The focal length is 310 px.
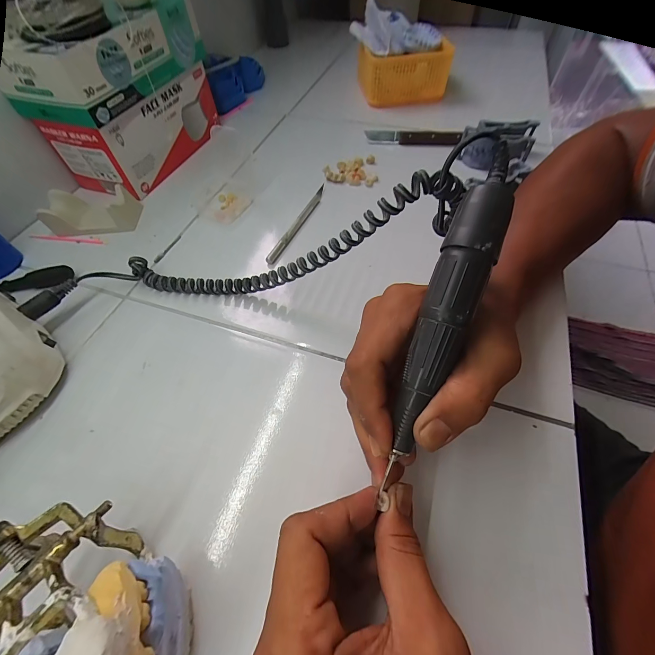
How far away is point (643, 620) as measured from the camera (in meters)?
0.225

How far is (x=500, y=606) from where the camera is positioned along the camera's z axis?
0.570 ft

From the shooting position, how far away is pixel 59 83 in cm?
28.5

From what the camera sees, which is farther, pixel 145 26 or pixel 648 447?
pixel 648 447

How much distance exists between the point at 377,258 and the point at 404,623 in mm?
268

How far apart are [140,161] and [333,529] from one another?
0.432m

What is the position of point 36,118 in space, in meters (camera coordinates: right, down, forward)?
(-0.308, -0.221, 0.329)

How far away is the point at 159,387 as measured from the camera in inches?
10.21

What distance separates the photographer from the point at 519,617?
6.75 inches

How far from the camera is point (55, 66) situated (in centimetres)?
27.2

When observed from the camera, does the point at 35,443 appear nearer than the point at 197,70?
Yes

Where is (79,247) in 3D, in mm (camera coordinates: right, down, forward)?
(-280, -90, 352)

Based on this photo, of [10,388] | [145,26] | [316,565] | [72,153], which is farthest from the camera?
[72,153]

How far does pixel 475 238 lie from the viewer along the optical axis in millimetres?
155

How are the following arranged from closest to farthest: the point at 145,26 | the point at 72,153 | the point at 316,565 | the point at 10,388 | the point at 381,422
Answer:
the point at 316,565 → the point at 381,422 → the point at 10,388 → the point at 145,26 → the point at 72,153

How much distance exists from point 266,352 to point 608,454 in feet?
1.454

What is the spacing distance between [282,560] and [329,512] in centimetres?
2.9

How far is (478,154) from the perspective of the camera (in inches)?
15.30

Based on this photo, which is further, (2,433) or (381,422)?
(2,433)

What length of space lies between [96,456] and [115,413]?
3.2 centimetres

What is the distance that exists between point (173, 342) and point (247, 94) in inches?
18.58

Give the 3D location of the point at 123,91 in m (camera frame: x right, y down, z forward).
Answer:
(-0.212, -0.245, 0.323)

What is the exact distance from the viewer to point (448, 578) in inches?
7.18
